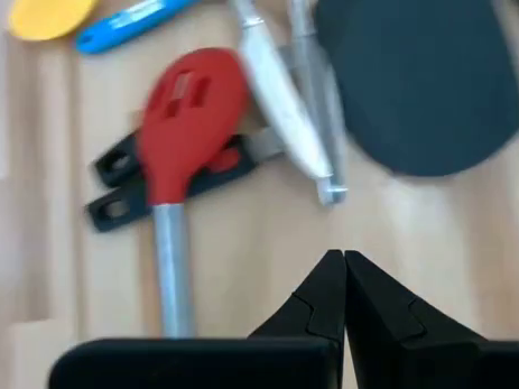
The blue spoon — how much sideways and how much up or down to line up?
=> left 13.0cm / up 9.0cm
The steel-handled utensil located at x=195, y=107 — how much sideways and how much up or down to line up?
=> left 7.5cm / up 3.5cm
Estimate the camera's range to the steel-handled utensil located at x=195, y=107.
=> about 20.3cm
How far off is the blue spoon from whoever took this picture?
=> about 25.4cm
